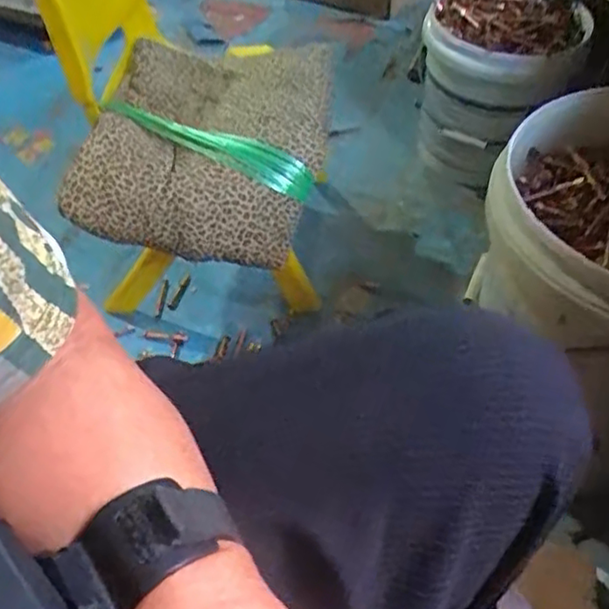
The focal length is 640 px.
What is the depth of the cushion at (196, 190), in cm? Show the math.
Opposite edges: (67, 168), (324, 168)
True size: about 31.9 cm
Size in pixels = 324 - 67 = 257 px
Distance from the camera = focal length * true size / size in pixels = 640 * 31.9 / 257 = 79.4 cm
